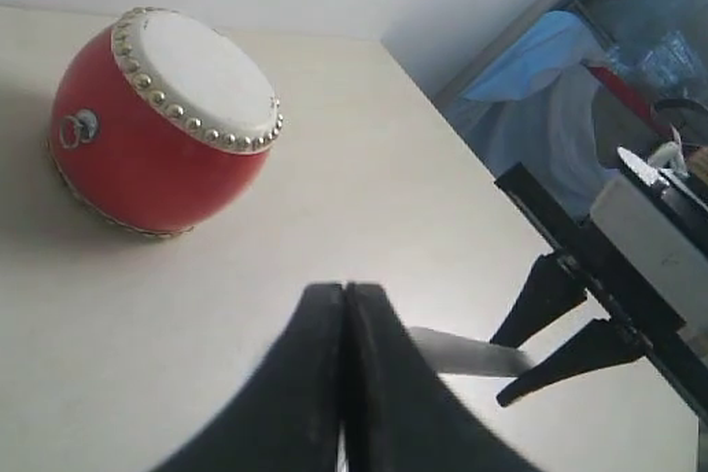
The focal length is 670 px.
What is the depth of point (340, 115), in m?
0.79
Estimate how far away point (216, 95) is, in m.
0.41
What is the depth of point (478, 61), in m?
1.54
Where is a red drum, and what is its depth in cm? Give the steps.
Pixel: (161, 128)
Endpoints: (74, 59), (246, 188)
Size in pixels = √((246 − 74)² + (188 − 59)²) = 215 px
Actual size ≈ 13.1 cm
Depth = focal length × actual size ÷ size in pixels = 670 × 13.1 ÷ 215 = 40.8 cm
